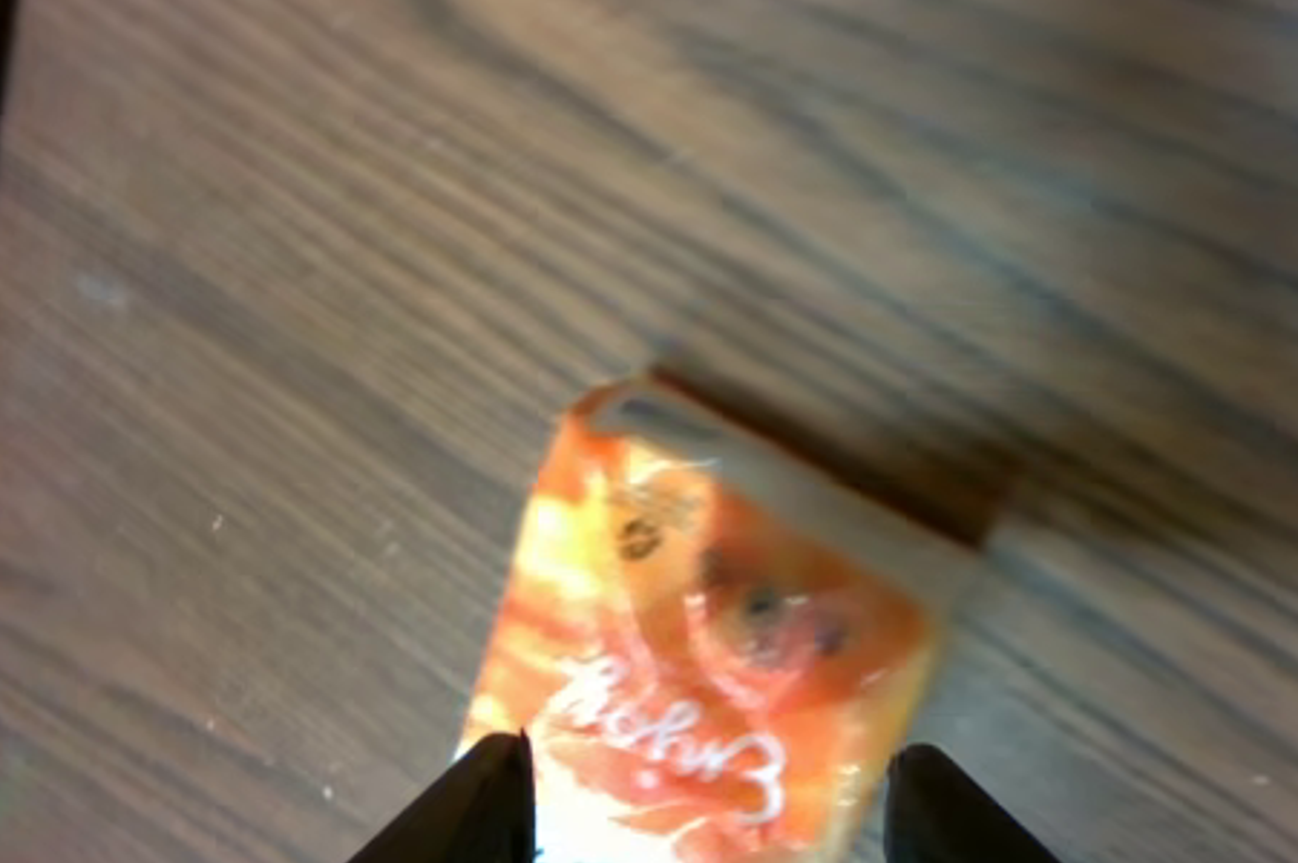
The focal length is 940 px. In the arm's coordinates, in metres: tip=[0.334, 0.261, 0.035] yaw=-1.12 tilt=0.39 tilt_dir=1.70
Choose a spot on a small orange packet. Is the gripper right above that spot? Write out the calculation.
Small orange packet: pixel (712, 651)
Spot straight below the gripper: (769, 695)
Gap right in the picture ≈ -0.008 m
Gap up in the picture ≈ 0.005 m
Picture right, in the arm's axes = (cos(yaw), sin(yaw)) = (cos(-1.12), sin(-1.12)) = (0.436, -0.900)
Picture up, in the arm's axes = (-sin(yaw), cos(yaw)) = (0.900, 0.436)
Move = gap right × picture right + gap up × picture up = -0.008 × (0.436, -0.900) + 0.005 × (0.900, 0.436) = (0.001, 0.009) m
New position = tip + move = (0.334, 0.261) + (0.001, 0.009) = (0.335, 0.270) m
Distance to move = √(0.001² + 0.009²) = 0.009 m
Lined up (within 0.02 m)? 0.009 < 0.02, so yes
